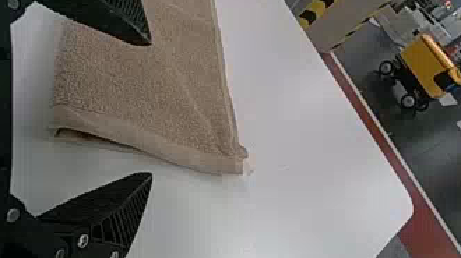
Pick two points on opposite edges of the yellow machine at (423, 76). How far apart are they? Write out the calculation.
Actual size ≈ 72.3 cm
Edge pixels: (405, 49), (437, 98)
Size in pixels = √((437 - 405)² + (98 - 49)²) = 59 px
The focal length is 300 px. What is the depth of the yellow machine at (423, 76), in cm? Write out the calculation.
Depth = focal length × actual size / size in pixels = 300 × 72.3 / 59 = 367.6 cm
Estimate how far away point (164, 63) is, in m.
0.297
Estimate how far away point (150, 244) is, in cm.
20.1
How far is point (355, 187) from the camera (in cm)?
41.0
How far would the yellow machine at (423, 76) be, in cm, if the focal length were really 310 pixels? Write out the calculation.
Depth = focal length × actual size / size in pixels = 310 × 72.3 / 59 = 379.9 cm
